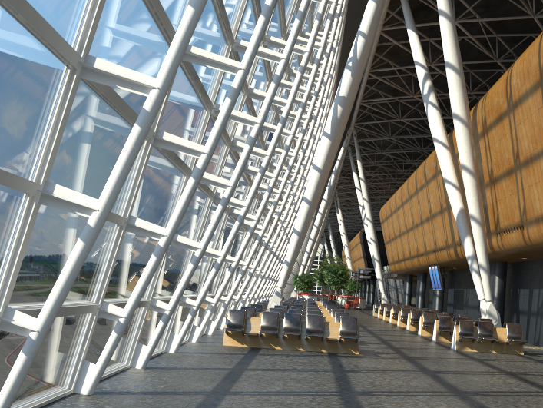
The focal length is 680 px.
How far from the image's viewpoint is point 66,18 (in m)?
5.57

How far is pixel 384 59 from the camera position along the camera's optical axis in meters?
44.9

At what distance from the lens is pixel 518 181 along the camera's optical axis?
1966 centimetres

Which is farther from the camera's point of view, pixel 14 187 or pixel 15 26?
pixel 14 187

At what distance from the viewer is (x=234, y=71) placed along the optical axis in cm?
863

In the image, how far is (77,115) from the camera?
248 inches

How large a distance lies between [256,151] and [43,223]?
26.3ft

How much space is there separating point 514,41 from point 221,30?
37.7 meters

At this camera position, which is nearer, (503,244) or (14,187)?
(14,187)

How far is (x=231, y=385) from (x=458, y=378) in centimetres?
482

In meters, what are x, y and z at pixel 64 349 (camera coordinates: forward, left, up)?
(7.72, 2.40, -1.67)

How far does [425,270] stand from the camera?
41511mm

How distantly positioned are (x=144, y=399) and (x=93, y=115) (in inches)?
138

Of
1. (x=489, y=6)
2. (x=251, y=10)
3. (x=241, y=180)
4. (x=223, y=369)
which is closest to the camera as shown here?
(x=223, y=369)

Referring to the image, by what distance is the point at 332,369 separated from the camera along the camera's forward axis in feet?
40.4

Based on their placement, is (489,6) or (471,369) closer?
(471,369)

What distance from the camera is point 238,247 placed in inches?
836

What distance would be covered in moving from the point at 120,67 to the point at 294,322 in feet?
36.1

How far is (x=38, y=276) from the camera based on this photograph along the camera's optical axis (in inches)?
252

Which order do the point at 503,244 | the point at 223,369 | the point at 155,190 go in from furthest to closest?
the point at 503,244, the point at 223,369, the point at 155,190

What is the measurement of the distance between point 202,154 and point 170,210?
2610mm

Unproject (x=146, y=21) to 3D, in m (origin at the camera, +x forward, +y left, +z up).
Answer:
(7.38, 1.30, 1.88)

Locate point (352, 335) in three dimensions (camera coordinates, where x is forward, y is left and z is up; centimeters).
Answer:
(1583, -192, -311)
